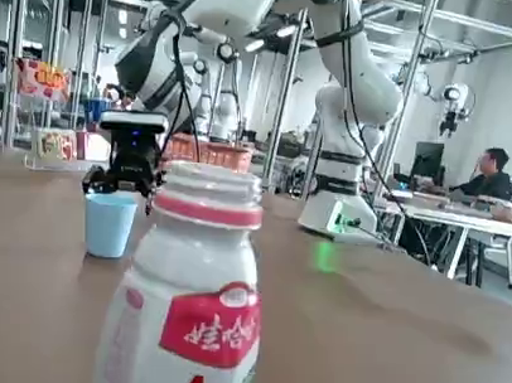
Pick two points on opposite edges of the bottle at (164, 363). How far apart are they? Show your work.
Actual size ~ 6.1 cm
Edges: (98, 353), (252, 378)
Apparent size = sqrt((252 - 98)**2 + (378 - 353)**2) = 156 px
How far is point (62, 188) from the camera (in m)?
1.209
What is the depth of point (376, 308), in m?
0.731
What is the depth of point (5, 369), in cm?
38.4
